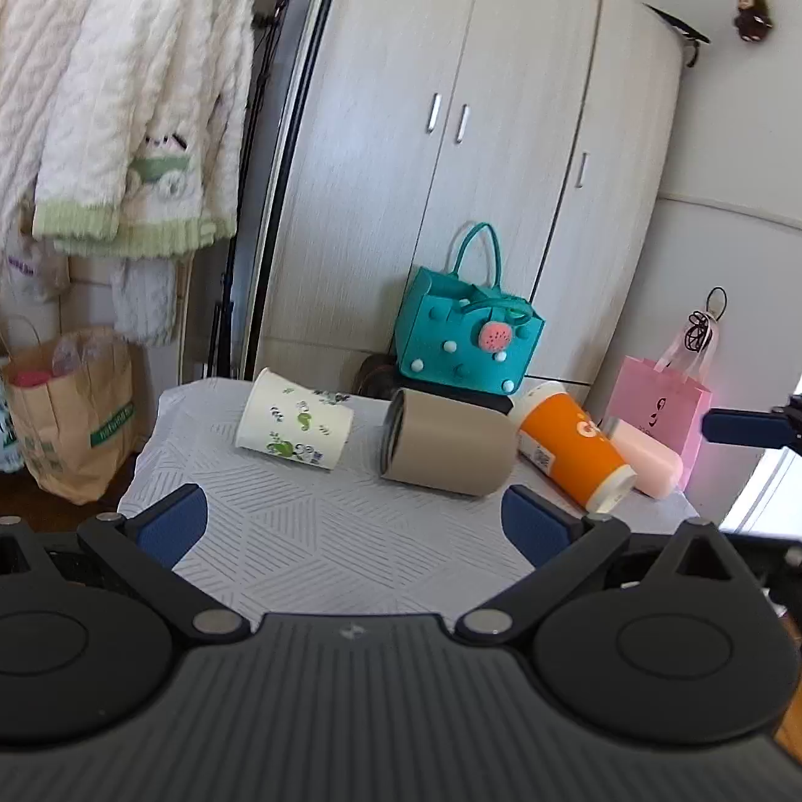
- Is the white paper cup at column 293, row 421's width bigger than 3 cm?
- Yes
- The orange cup at column 561, row 438 and the white paper cup at column 293, row 421: distance in cm? A rough figure will do.
- About 26 cm
- Which is further into the scene, the orange cup at column 561, row 438 or the white paper cup at column 293, row 421?
- The orange cup
